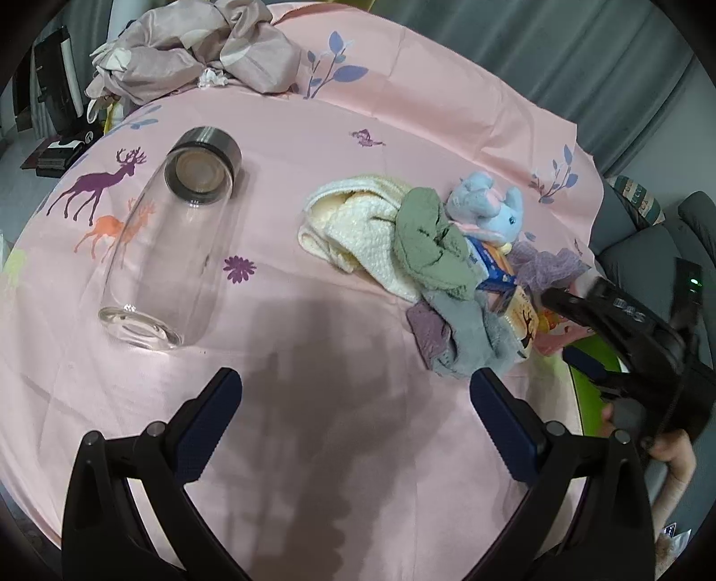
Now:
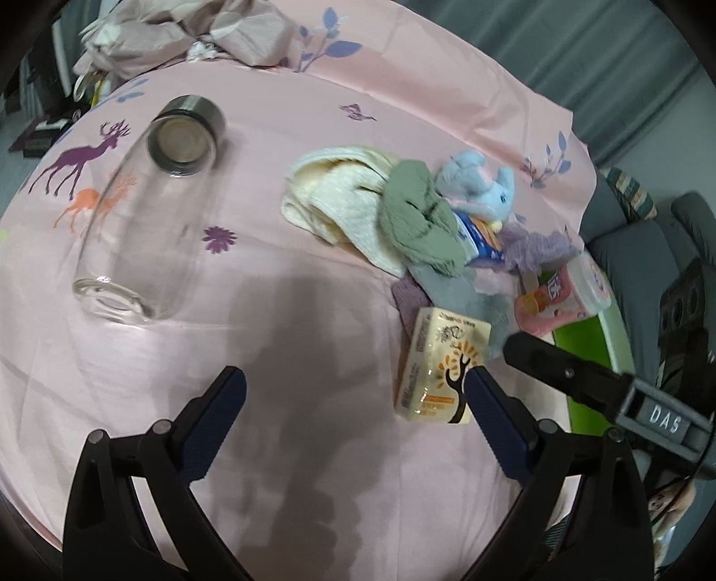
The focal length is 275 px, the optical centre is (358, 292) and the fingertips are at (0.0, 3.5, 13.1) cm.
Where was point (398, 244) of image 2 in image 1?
[412, 271]
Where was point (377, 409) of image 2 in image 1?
[391, 426]
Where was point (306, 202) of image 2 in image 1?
[322, 233]
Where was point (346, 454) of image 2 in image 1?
[360, 467]
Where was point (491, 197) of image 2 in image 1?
[500, 220]
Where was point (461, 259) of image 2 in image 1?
[472, 283]
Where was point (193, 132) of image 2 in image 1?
[210, 163]
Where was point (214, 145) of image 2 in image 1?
[231, 176]
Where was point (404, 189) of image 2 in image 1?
[416, 218]
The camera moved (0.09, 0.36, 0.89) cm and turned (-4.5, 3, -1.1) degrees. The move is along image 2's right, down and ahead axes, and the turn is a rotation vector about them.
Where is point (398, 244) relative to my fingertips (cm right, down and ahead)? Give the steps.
Match in image 1: (412, 271)
Lens distortion: small
Without the rotation = (412, 271) rotated by (4.5, -3, 1.1) degrees = (398, 250)
Parallax in y = 250 - 244 = 6 px, too small to triangulate
Depth: about 18.0 cm
Right of the camera = (x - centre x) * depth / focal length = (398 - 358) * 18.0 / 275 = 2.6 cm
Down from the camera = (y - centre y) * depth / focal length = (244 - 292) * 18.0 / 275 = -3.1 cm
From the fingertips = (right, down, depth) - fingertips = (2.6, -3.1, 18.0) - (0.0, 3.5, 13.1) = (2.6, -6.6, 4.9) cm
Between the fingers? no
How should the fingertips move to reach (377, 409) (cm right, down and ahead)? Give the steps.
Match in image 1: (391, 426)
Lens distortion: small
Without the rotation = (391, 426) rotated by (4.5, -3, 1.1) degrees = (373, 400)
Parallax in y = 400 - 409 = -9 px, too small to triangulate
Depth: about 16.6 cm
Right of the camera: about 1.2 cm
Down from the camera: about 7.5 cm
From the fingertips = (right, down, depth) - fingertips = (1.2, 7.5, 16.6) - (0.0, 3.5, 13.1) = (1.2, 4.0, 3.5) cm
Between the fingers? no
